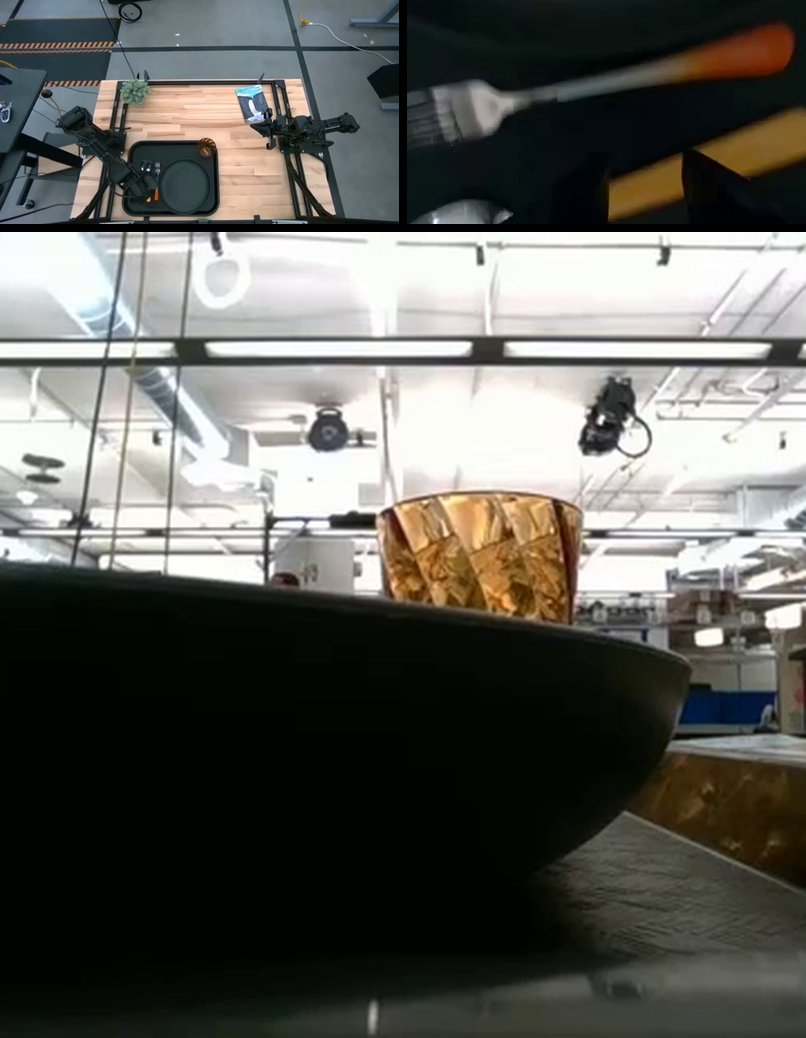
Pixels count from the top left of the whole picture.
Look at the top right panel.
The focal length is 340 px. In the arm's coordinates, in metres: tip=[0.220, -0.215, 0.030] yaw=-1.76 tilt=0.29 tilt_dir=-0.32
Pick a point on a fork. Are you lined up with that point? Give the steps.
Fork: at (545, 93)
Going straight down, the gripper lands at: (637, 143)
Offset right in the picture ≈ -0.042 m
Offset up in the picture ≈ 0.023 m
Picture right, in the arm's axes = (cos(yaw), sin(yaw)) = (cos(-1.76), sin(-1.76)) = (-0.188, -0.982)
Picture up, in the arm's axes = (-sin(yaw), cos(yaw)) = (0.982, -0.188)
Move = offset right · picture right + offset up · picture up = -0.042 · (-0.188, -0.982) + 0.023 · (0.982, -0.188) = (0.030, 0.037) m
Goal = tip + move = (0.220, -0.215) + (0.030, 0.037) = (0.250, -0.178) m
Distance to move = √(0.030² + 0.037²) = 0.048 m
Lined up (within 0.02 m)? 0.048 ≥ 0.02, so no
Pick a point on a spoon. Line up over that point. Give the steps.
Spoon: at (754, 150)
Going straight down, the gripper lands at: (637, 143)
Offset right in the picture ≈ 0.056 m
Offset up in the picture ≈ -0.004 m
Picture right, in the arm's axes = (cos(yaw), sin(yaw)) = (cos(-1.76), sin(-1.76)) = (-0.188, -0.982)
Picture up, in the arm's axes = (-sin(yaw), cos(yaw)) = (0.982, -0.188)
Move = offset right · picture right + offset up · picture up = 0.056 · (-0.188, -0.982) + (-0.004) · (0.982, -0.188) = (-0.014, -0.054) m
Goal = tip + move = (0.220, -0.215) + (-0.014, -0.054) = (0.206, -0.269) m
Distance to move = √((-0.014)² + (-0.054)²) = 0.056 m
Lined up before moving (within 0.02 m)? 0.056 ≥ 0.02, so no
